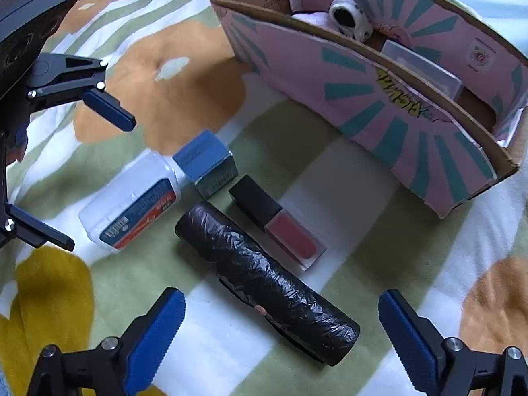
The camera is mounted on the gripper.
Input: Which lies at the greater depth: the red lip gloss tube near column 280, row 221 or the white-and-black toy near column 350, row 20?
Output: the white-and-black toy
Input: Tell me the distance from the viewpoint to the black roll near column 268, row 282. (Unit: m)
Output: 0.143 meters
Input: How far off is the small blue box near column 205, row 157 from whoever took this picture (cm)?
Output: 16.4 centimeters
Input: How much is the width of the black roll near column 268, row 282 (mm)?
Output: 32 millimeters
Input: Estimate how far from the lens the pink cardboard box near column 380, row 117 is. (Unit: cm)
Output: 14.8 centimeters
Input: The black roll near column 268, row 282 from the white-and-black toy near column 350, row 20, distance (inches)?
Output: 10.7 inches
